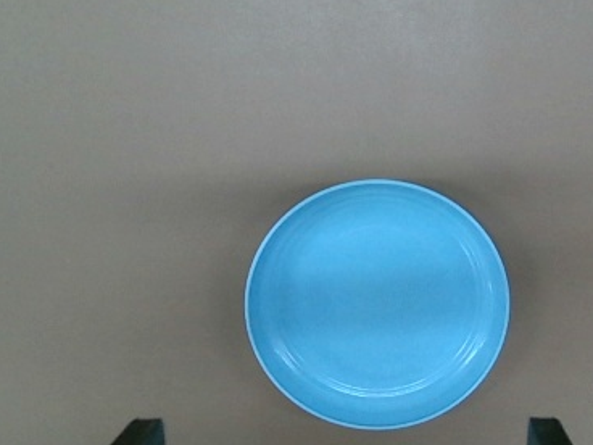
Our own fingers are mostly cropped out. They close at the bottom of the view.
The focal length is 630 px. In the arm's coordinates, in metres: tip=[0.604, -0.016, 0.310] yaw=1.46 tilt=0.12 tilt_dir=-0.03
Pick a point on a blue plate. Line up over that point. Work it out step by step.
Blue plate: pixel (379, 299)
Where the gripper would land: (368, 194)
Error right in the picture: about 0.006 m
Error up in the picture: about -0.084 m
Picture right, in the arm's axes = (cos(yaw), sin(yaw)) = (cos(1.46), sin(1.46)) = (0.111, 0.994)
Picture up, in the arm's axes = (-sin(yaw), cos(yaw)) = (-0.994, 0.111)
Move = error right * picture right + error up * picture up = 0.006 * (0.111, 0.994) + (-0.084) * (-0.994, 0.111) = (0.084, -0.003) m
Target = tip + move = (0.604, -0.016) + (0.084, -0.003) = (0.688, -0.019) m
Distance to move = sqrt(0.084^2 + (-0.003)^2) = 0.084 m
Lined up to begin with (within 0.02 m)? 0.084 >= 0.02, so no
